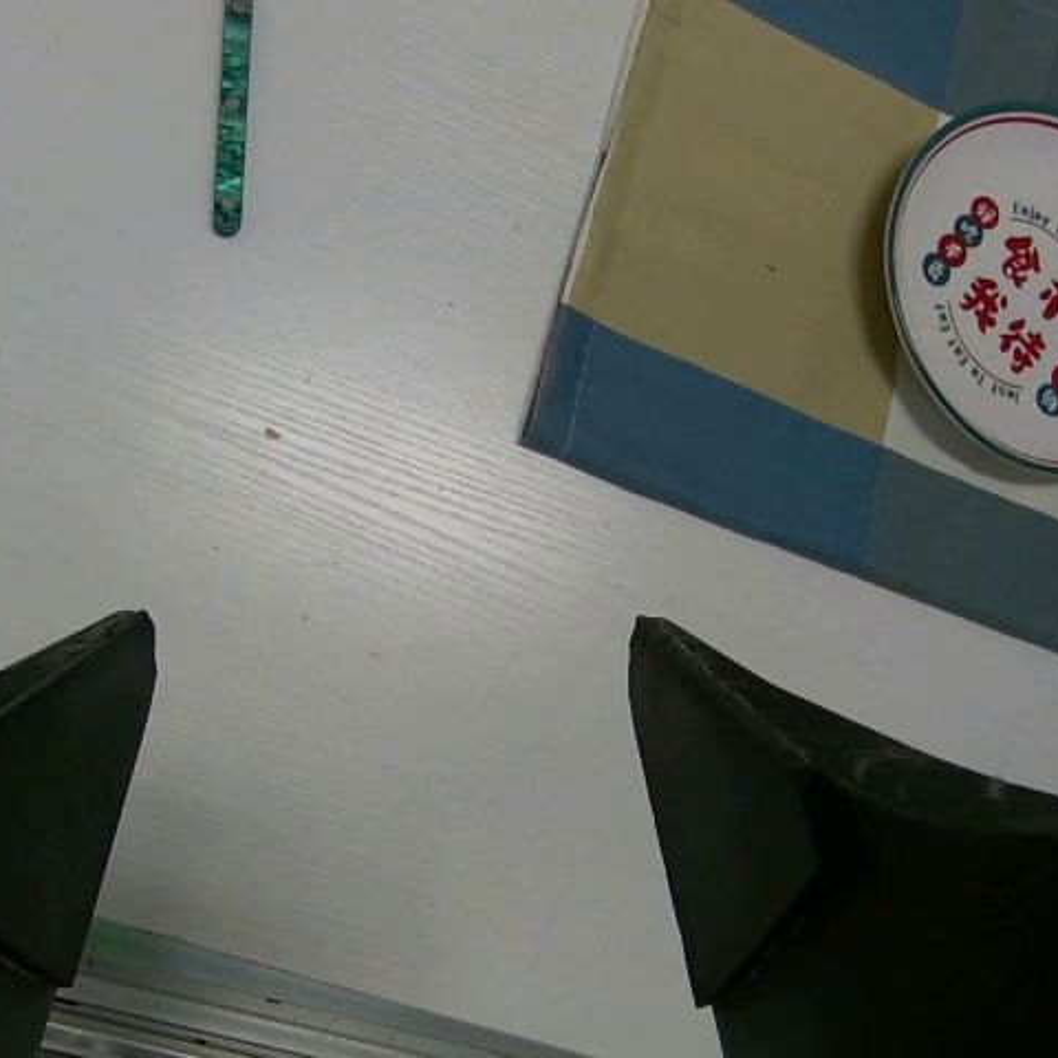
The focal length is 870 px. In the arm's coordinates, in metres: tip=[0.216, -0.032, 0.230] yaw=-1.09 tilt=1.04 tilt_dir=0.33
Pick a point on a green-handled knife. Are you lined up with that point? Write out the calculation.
Green-handled knife: pixel (230, 155)
Going straight down, the gripper lands at: (273, 647)
Gap right in the image ≈ -0.026 m
Gap up in the image ≈ 0.210 m
Image right, in the arm's axes = (cos(yaw), sin(yaw)) = (cos(-1.09), sin(-1.09)) = (0.462, -0.887)
Image up, in the arm's axes = (-sin(yaw), cos(yaw)) = (0.887, 0.462)
Move = gap right × image right + gap up × image up = -0.026 × (0.462, -0.887) + 0.210 × (0.887, 0.462) = (0.174, 0.120) m
New position = tip + move = (0.216, -0.032) + (0.174, 0.120) = (0.390, 0.088) m
Length of the move = √(0.174² + 0.120²) = 0.211 m
Lined up (within 0.02 m)? 0.211 ≥ 0.02, so no
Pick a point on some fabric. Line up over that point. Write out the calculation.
Fabric: pixel (726, 375)
Going straight down, the gripper lands at: (273, 647)
Gap right in the image ≈ 0.212 m
Gap up in the image ≈ 0.131 m
Image right, in the arm's axes = (cos(yaw), sin(yaw)) = (cos(-1.09), sin(-1.09)) = (0.462, -0.887)
Image up, in the arm's axes = (-sin(yaw), cos(yaw)) = (0.887, 0.462)
Move = gap right × image right + gap up × image up = 0.212 × (0.462, -0.887) + 0.131 × (0.887, 0.462) = (0.214, -0.128) m
New position = tip + move = (0.216, -0.032) + (0.214, -0.128) = (0.430, -0.160) m
Length of the move = √(0.214² + (-0.128)²) = 0.249 m
Already lined up (within 0.02 m)? 0.249 ≥ 0.02, so no
